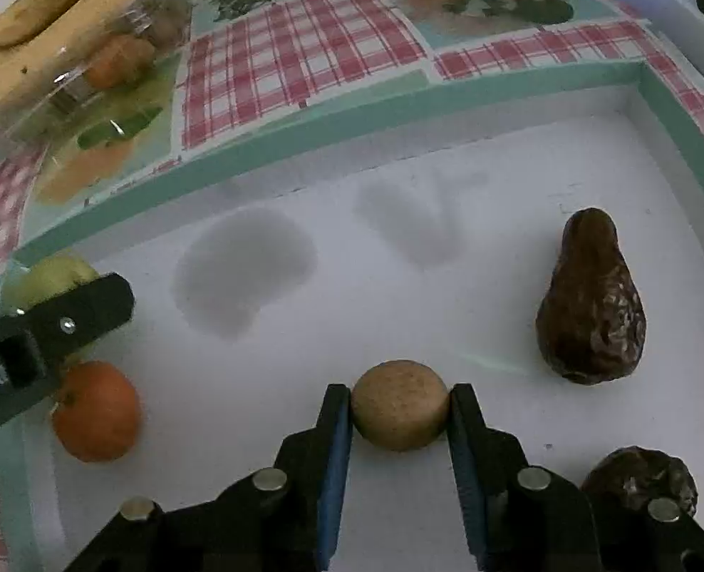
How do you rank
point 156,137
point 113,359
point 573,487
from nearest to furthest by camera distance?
point 573,487 → point 113,359 → point 156,137

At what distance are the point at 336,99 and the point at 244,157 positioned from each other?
0.055 meters

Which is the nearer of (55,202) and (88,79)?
(55,202)

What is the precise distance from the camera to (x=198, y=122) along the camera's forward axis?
0.200 meters

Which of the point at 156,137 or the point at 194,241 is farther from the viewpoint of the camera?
the point at 156,137

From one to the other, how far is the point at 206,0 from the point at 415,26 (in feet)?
0.629

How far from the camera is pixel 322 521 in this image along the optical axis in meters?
0.073

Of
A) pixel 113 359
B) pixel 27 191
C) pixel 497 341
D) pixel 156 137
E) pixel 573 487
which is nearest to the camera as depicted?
pixel 573 487

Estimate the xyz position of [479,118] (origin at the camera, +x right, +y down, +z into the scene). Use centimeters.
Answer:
(4.8, -6.5, 15.5)

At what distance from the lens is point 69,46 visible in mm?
197

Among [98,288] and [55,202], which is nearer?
[98,288]

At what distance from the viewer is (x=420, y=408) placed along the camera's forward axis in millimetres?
109

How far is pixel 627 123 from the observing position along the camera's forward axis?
0.492ft

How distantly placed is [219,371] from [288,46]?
17.2 centimetres

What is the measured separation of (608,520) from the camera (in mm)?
65

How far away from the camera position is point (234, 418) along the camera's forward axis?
5.60 inches

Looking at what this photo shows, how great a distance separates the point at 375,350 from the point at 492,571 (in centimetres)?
8.4

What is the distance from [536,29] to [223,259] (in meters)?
0.185

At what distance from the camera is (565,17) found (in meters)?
0.179

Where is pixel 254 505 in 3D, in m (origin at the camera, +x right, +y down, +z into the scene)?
(-0.019, 0.040, 0.072)

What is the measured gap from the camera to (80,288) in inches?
4.97

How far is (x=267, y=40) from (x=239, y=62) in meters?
0.023

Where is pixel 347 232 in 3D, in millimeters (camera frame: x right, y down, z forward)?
(-2, -19, 160)
